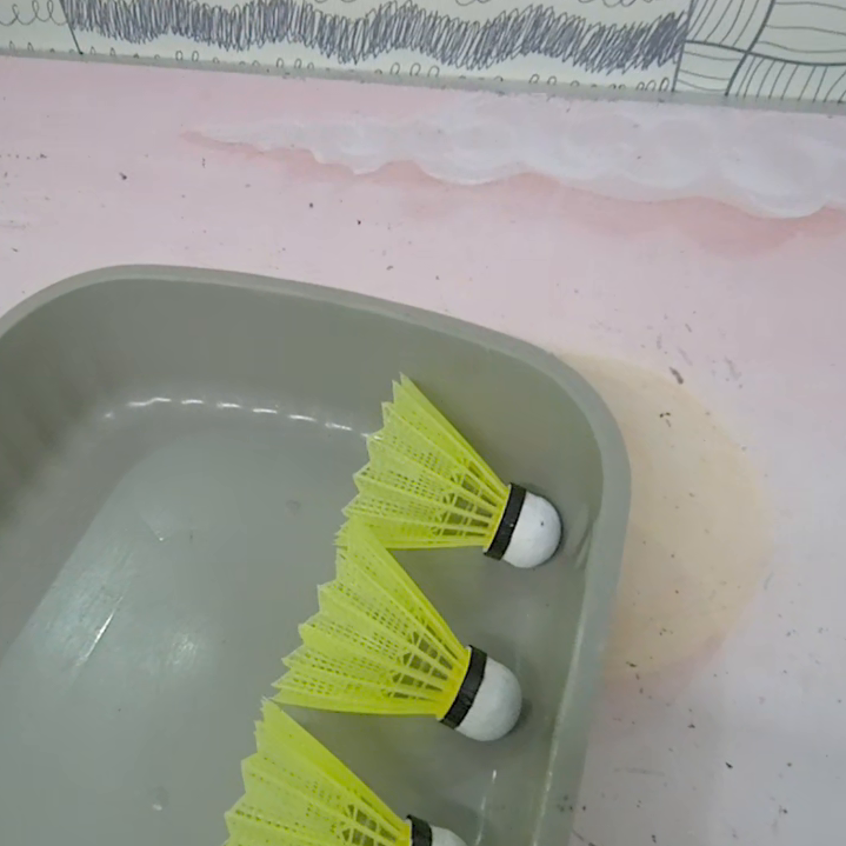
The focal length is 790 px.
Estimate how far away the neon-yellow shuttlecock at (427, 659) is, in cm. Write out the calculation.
True size ≈ 7.3 cm
Edges: (317, 611), (520, 699)
Size in the image = √((520 − 317)² + (699 − 611)²) = 221 px
Depth = focal length × true size / size in the image = 790 × 7.3 / 221 = 26.1 cm
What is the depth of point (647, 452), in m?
0.33
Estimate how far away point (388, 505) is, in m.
0.28
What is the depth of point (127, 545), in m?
0.33
